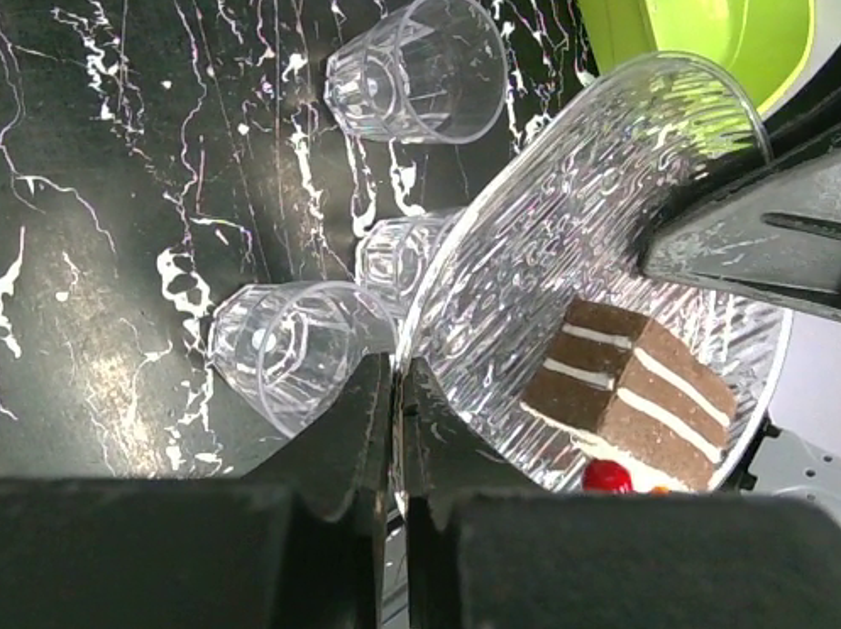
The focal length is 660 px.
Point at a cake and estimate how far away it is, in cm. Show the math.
Location: (616, 382)
Edges: (597, 458), (677, 338)
Apparent size = √((677 − 597)² + (458 − 338)²) = 144 px
True size ≈ 3.7 cm
Depth = focal length × true size ÷ apparent size = 660 × 3.7 ÷ 144 = 17.0 cm
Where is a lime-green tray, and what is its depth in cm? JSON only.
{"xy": [742, 12], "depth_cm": 68.2}
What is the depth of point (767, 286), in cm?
19.4
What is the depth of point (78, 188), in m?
0.337
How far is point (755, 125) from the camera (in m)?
0.183
